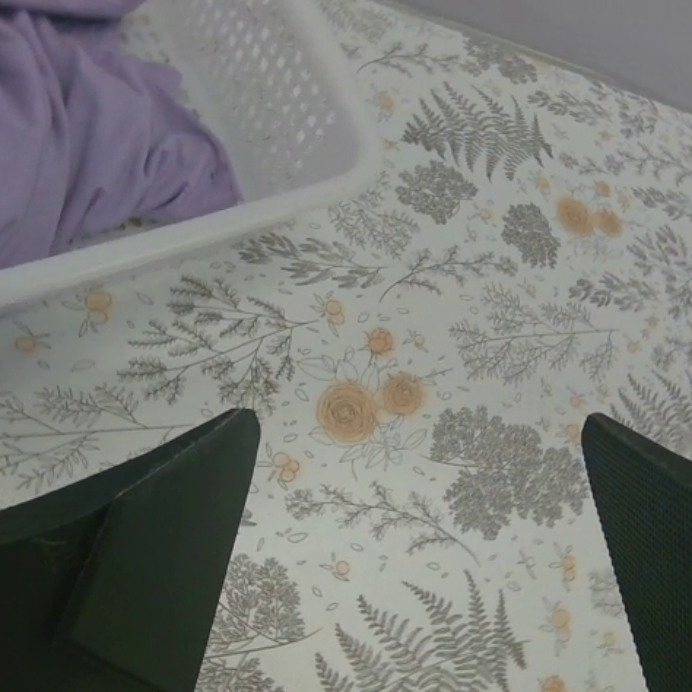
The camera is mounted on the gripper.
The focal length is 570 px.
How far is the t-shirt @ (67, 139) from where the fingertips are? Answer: around 276 mm
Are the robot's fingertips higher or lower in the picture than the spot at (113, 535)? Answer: higher
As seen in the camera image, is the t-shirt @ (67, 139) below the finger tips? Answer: no
